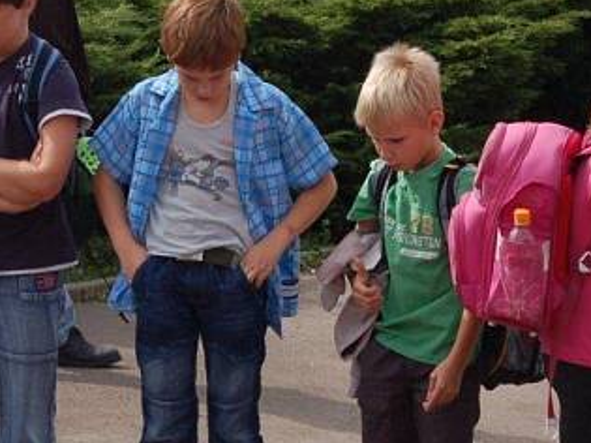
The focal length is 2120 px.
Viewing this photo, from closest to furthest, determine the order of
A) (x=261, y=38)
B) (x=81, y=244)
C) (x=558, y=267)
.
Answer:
1. (x=558, y=267)
2. (x=81, y=244)
3. (x=261, y=38)

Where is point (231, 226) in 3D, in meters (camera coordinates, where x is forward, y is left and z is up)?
(6.07, 0.18, -0.01)

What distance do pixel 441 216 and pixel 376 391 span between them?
52 cm

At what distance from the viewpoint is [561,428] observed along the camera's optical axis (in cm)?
552

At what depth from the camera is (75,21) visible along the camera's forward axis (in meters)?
8.37

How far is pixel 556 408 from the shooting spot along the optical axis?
5642mm

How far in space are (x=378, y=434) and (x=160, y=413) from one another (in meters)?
0.65

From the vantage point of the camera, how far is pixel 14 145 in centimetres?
611

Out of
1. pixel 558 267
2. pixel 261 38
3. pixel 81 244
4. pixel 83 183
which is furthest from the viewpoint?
pixel 261 38

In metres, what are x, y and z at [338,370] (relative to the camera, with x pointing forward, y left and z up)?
(9.86, -0.20, -0.69)

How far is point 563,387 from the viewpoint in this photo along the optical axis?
547cm

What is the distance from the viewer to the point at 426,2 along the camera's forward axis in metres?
14.6

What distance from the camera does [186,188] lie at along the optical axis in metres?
6.10

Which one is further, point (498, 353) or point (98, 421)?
point (98, 421)

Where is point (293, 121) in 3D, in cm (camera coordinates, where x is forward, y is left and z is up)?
(618, 1, 29)

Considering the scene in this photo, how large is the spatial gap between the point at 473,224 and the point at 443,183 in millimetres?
394

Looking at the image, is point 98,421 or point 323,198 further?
point 98,421

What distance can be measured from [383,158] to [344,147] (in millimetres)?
8247

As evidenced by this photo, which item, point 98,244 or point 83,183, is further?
point 98,244

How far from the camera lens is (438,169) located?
19.3ft

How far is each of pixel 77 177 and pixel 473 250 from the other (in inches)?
99.5

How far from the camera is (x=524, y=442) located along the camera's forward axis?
28.1 feet

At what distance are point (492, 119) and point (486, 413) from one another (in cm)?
610
